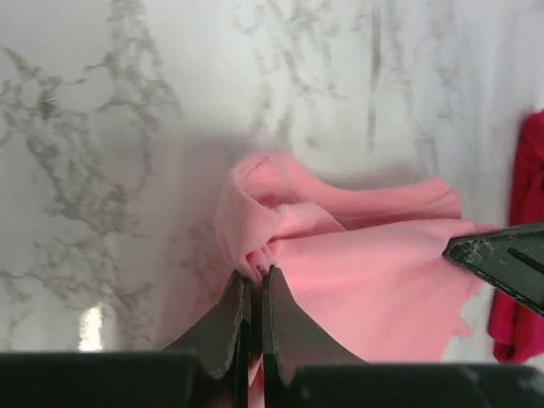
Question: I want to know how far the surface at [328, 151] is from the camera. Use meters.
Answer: It's roughly 0.239 meters from the lens.

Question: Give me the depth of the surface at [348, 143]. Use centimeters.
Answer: 25.0 centimeters or so.

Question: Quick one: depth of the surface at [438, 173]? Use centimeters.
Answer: I'd estimate 32.0 centimeters.

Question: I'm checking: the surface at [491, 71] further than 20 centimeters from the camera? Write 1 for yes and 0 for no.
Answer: 1

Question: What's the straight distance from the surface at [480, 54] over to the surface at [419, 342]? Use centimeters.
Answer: It's about 23.6 centimeters.

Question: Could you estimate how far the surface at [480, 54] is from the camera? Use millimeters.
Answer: 349 millimeters.

